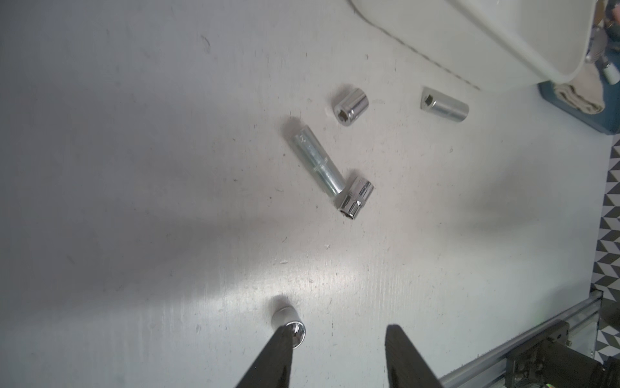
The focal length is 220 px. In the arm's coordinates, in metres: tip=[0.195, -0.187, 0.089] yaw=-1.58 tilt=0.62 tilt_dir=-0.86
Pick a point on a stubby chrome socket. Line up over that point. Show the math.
Stubby chrome socket: pixel (360, 190)
Spot straight below the gripper: (275, 270)
Gap right in the image ≈ 0.067 m
Gap up in the image ≈ 0.055 m
Image right, in the arm's axes = (cos(yaw), sin(yaw)) = (cos(-1.58), sin(-1.58)) = (-0.009, -1.000)
Image up, in the arm's axes = (-sin(yaw), cos(yaw)) = (1.000, -0.009)
Move = gap right × image right + gap up × image up = 0.067 × (-0.009, -1.000) + 0.055 × (1.000, -0.009) = (0.054, -0.067) m
Target = tip + move = (0.195, -0.187) + (0.054, -0.067) = (0.249, -0.254) m
Distance to move = √(0.054² + (-0.067)²) = 0.086 m
Lined up to begin with (within 0.02 m)? 0.086 ≥ 0.02, so no
